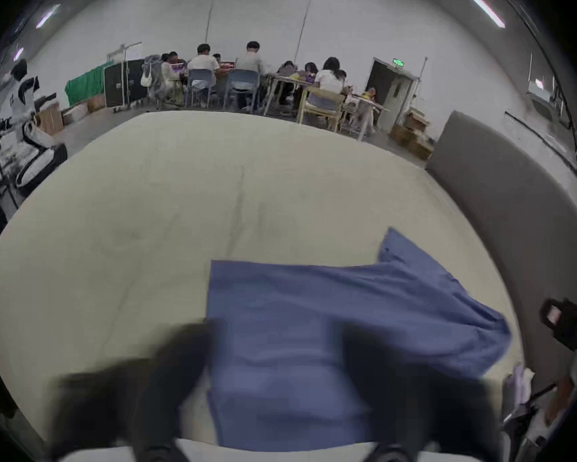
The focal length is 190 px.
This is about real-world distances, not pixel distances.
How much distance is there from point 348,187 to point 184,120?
864 millimetres

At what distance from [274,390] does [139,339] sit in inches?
7.35

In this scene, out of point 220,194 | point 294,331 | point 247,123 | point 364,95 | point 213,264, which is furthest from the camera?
point 364,95

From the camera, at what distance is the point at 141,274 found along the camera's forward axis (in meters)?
0.24

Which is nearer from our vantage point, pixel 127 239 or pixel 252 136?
pixel 127 239

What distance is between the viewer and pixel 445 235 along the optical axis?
520mm

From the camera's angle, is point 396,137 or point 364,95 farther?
point 396,137

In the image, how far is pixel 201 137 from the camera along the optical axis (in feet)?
2.06

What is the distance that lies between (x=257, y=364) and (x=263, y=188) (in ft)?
1.22

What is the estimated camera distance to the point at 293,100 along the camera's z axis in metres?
3.63

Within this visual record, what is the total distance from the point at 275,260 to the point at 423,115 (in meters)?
7.02

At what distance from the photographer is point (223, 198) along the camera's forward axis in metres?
0.40

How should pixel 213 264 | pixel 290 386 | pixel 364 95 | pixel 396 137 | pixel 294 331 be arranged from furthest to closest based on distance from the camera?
pixel 396 137 > pixel 364 95 > pixel 213 264 > pixel 294 331 > pixel 290 386

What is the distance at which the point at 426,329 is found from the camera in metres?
0.26

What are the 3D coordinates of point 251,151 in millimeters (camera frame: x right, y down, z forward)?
(-120, -265, 594)

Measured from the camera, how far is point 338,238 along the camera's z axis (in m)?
0.39

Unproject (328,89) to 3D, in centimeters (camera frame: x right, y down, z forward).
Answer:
(54.3, -185.4, 203.5)

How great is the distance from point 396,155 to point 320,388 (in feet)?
4.24

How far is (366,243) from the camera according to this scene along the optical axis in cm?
39.6

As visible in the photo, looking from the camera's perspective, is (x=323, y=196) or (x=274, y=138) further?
(x=274, y=138)

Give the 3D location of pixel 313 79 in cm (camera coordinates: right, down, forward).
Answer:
(42.1, -239.2, 239.2)

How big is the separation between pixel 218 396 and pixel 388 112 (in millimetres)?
7368

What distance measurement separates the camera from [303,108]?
7.528 feet
